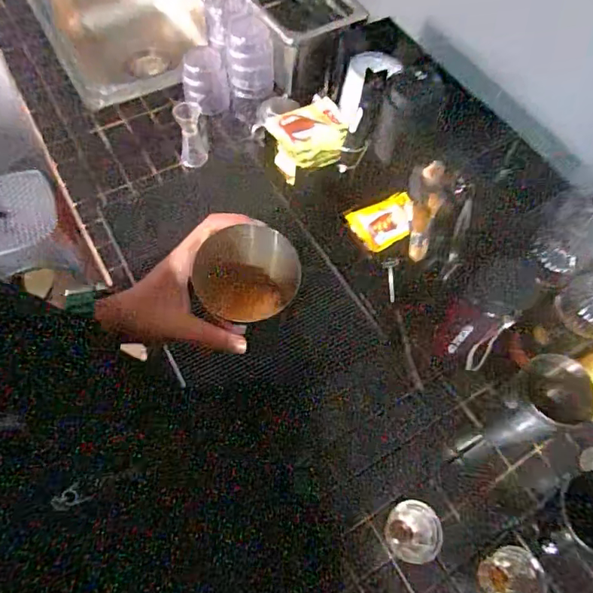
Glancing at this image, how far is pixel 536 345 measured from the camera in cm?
64.7

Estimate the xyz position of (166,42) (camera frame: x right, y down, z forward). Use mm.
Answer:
(-345, -676, 1263)

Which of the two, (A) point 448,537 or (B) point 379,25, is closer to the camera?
(A) point 448,537

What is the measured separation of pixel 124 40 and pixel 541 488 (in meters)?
1.367

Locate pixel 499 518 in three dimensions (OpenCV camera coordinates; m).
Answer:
(0.256, 0.281, 0.599)

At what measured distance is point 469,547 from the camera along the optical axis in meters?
0.586

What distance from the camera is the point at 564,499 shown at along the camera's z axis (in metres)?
0.588

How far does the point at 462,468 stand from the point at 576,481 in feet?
0.442

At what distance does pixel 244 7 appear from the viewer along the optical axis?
0.901 metres

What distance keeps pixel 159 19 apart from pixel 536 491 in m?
1.363

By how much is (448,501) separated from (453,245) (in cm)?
35.0

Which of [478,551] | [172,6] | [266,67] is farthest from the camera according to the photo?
[172,6]

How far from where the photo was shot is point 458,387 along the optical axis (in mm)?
690

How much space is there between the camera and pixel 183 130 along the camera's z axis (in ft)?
2.649

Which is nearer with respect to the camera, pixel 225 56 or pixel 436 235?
pixel 436 235

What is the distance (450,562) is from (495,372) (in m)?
0.255

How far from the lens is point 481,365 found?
663 mm

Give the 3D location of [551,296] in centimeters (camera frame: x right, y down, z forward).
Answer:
(33.8, 0.0, 62.8)

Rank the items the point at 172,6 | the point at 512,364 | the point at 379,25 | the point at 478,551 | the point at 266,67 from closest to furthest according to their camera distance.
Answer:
the point at 478,551, the point at 512,364, the point at 379,25, the point at 266,67, the point at 172,6

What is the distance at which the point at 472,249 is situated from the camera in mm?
675

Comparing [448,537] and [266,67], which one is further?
[266,67]

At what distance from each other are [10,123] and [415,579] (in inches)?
64.84

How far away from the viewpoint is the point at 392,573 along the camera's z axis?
57.7 centimetres
